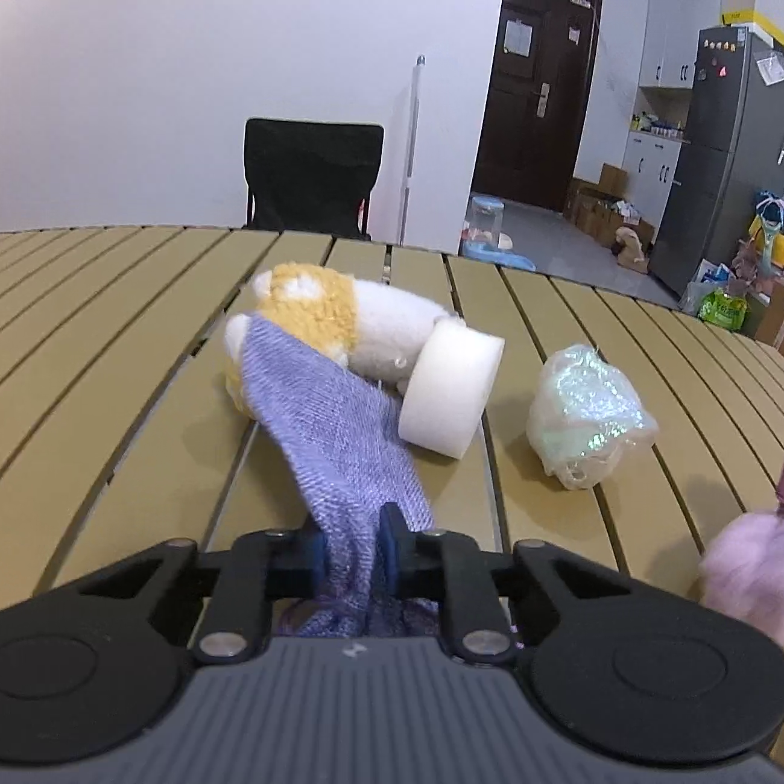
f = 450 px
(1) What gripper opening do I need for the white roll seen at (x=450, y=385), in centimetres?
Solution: 3.5 centimetres.
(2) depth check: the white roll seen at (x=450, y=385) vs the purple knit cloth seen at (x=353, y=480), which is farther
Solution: The white roll.
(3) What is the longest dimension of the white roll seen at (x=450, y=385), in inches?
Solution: 2.2 inches.
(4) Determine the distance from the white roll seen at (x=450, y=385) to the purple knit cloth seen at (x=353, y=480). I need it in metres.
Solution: 0.065 metres.
